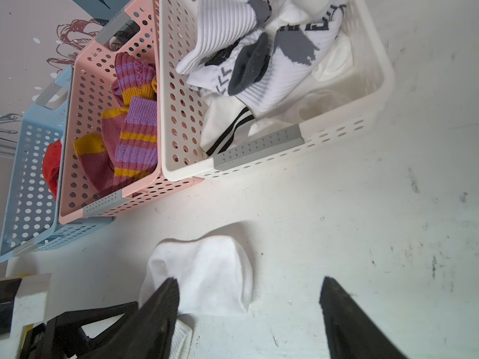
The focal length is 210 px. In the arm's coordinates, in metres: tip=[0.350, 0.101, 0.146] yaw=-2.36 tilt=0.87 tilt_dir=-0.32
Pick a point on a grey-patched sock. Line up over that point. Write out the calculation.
Grey-patched sock: pixel (237, 65)
Going straight down, the gripper lands at: (313, 260)
Offset right in the picture ≈ -0.054 m
Offset up in the picture ≈ 0.188 m
Picture right, in the arm's axes = (cos(yaw), sin(yaw)) = (cos(-2.36), sin(-2.36)) = (-0.710, -0.704)
Picture up, in the arm's axes = (-sin(yaw), cos(yaw)) = (0.704, -0.710)
Move = offset right × picture right + offset up × picture up = -0.054 × (-0.710, -0.704) + 0.188 × (0.704, -0.710) = (0.171, -0.095) m
Goal = tip + move = (0.350, 0.101) + (0.171, -0.095) = (0.521, 0.006) m
Distance to move = √(0.171² + (-0.095)²) = 0.196 m
Lined up before moving (within 0.02 m)? 0.196 ≥ 0.02, so no
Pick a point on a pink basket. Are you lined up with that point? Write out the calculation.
Pink basket: pixel (89, 100)
Going straight down, the gripper lands at: (313, 260)
Offset right in the picture ≈ -0.371 m
Offset up in the picture ≈ 0.240 m
Picture right, in the arm's axes = (cos(yaw), sin(yaw)) = (cos(-2.36), sin(-2.36)) = (-0.710, -0.704)
Picture up, in the arm's axes = (-sin(yaw), cos(yaw)) = (0.704, -0.710)
Move = offset right × picture right + offset up × picture up = -0.371 × (-0.710, -0.704) + 0.240 × (0.704, -0.710) = (0.432, 0.091) m
Goal = tip + move = (0.350, 0.101) + (0.432, 0.091) = (0.782, 0.192) m
Distance to move = √(0.432² + 0.091²) = 0.441 m
Lined up (within 0.02 m)? 0.441 ≥ 0.02, so no
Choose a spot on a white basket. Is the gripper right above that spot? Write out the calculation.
White basket: pixel (178, 16)
Going straight down, the gripper lands at: (313, 260)
Offset right in the picture ≈ -0.155 m
Offset up in the picture ≈ 0.305 m
Picture right, in the arm's axes = (cos(yaw), sin(yaw)) = (cos(-2.36), sin(-2.36)) = (-0.710, -0.704)
Picture up, in the arm's axes = (-sin(yaw), cos(yaw)) = (0.704, -0.710)
Move = offset right × picture right + offset up × picture up = -0.155 × (-0.710, -0.704) + 0.305 × (0.704, -0.710) = (0.325, -0.107) m
Goal = tip + move = (0.350, 0.101) + (0.325, -0.107) = (0.675, -0.006) m
Distance to move = √(0.325² + (-0.107)²) = 0.342 m
Lined up (within 0.02 m)? 0.342 ≥ 0.02, so no
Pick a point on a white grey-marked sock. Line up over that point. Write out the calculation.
White grey-marked sock: pixel (302, 43)
Going straight down, the gripper lands at: (313, 260)
Offset right in the picture ≈ 0.019 m (measured parallel to the ground, though from here the point appears left of the landing spot)
Offset up in the picture ≈ 0.175 m
Picture right, in the arm's axes = (cos(yaw), sin(yaw)) = (cos(-2.36), sin(-2.36)) = (-0.710, -0.704)
Picture up, in the arm's axes = (-sin(yaw), cos(yaw)) = (0.704, -0.710)
Move = offset right × picture right + offset up × picture up = 0.019 × (-0.710, -0.704) + 0.175 × (0.704, -0.710) = (0.110, -0.138) m
Goal = tip + move = (0.350, 0.101) + (0.110, -0.138) = (0.460, -0.037) m
Distance to move = √(0.110² + (-0.138)²) = 0.176 m
Lined up before moving (within 0.02 m)? 0.176 ≥ 0.02, so no
